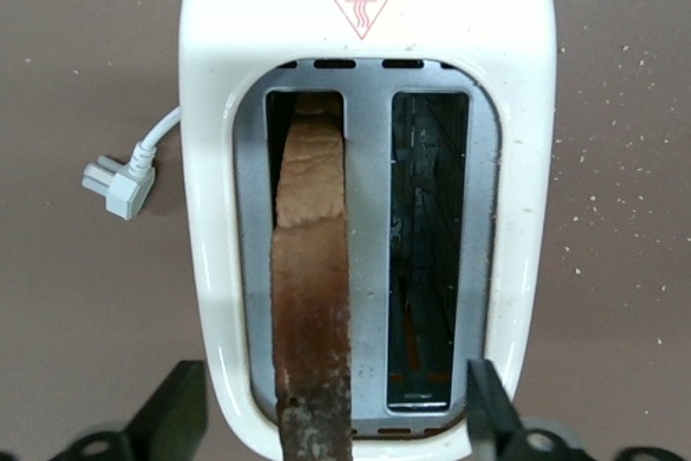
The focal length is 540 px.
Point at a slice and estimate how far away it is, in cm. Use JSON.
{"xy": [309, 295], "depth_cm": 12.9}
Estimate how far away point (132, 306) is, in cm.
37.8
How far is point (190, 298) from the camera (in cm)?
37.6
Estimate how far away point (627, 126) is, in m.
0.342
